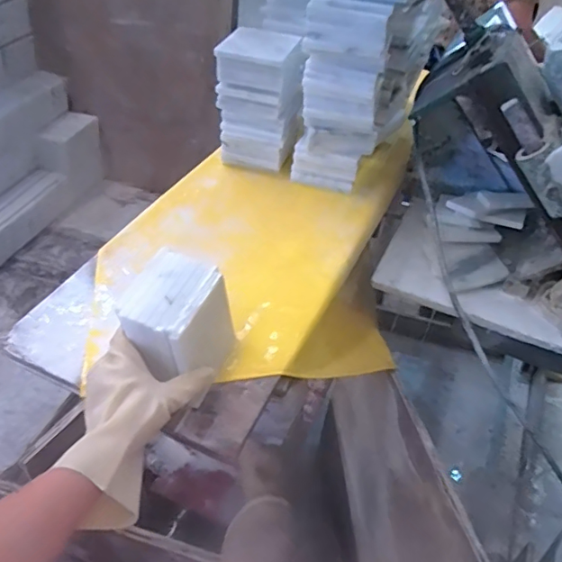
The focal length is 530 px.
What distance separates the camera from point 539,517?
4.137ft

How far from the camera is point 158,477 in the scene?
0.982m

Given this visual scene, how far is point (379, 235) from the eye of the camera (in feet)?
3.522

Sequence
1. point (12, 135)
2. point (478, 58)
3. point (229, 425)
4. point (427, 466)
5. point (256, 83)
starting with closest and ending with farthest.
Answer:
point (229, 425) < point (478, 58) < point (427, 466) < point (256, 83) < point (12, 135)

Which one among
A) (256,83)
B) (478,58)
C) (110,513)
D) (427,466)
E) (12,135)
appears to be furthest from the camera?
(12,135)

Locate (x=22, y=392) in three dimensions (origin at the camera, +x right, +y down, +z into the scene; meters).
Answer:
(-0.572, 0.247, 1.171)

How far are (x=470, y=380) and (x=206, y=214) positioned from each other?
3.477 ft

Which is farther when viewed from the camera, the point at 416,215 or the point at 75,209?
the point at 75,209

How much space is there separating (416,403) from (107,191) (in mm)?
1148

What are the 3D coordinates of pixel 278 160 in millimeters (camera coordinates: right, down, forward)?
(-4, -197, 863)

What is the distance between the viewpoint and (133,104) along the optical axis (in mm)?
1645

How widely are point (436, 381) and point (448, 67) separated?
1005mm

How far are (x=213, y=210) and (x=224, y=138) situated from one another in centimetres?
14.0

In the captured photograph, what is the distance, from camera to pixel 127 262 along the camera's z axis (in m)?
0.709

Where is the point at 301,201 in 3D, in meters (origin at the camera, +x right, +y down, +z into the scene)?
(0.032, -0.127, 0.841)

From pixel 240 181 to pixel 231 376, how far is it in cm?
40.3

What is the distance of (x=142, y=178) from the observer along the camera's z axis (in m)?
1.756

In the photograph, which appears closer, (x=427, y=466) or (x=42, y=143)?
(x=427, y=466)

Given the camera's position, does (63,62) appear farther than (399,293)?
Yes

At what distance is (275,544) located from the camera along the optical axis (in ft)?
2.490

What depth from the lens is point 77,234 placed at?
5.168 feet

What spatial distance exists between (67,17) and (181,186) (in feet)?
3.709

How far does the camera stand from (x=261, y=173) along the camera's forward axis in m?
0.885
